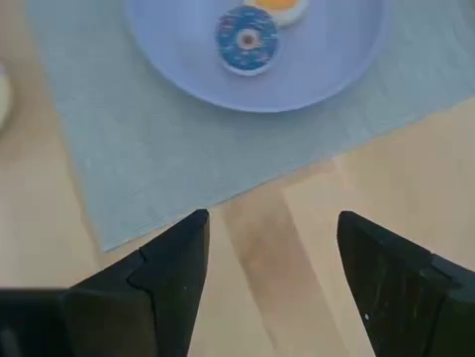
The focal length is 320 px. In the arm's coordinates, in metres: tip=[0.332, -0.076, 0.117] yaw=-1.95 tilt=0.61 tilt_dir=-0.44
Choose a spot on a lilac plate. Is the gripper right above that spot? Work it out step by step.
Lilac plate: pixel (331, 44)
Where the gripper would land: (252, 248)
Error right in the image ≈ 0.062 m
Error up in the image ≈ 0.160 m
Image right, in the arm's axes = (cos(yaw), sin(yaw)) = (cos(-1.95), sin(-1.95)) = (-0.370, -0.929)
Image up, in the arm's axes = (-sin(yaw), cos(yaw)) = (0.929, -0.370)
Move = error right × image right + error up × image up = 0.062 × (-0.370, -0.929) + 0.160 × (0.929, -0.370) = (0.126, -0.117) m
Goal = tip + move = (0.332, -0.076) + (0.126, -0.117) = (0.458, -0.193) m
Distance to move = √(0.126² + (-0.117)²) = 0.172 m
Lined up (within 0.02 m)? 0.172 ≥ 0.02, so no
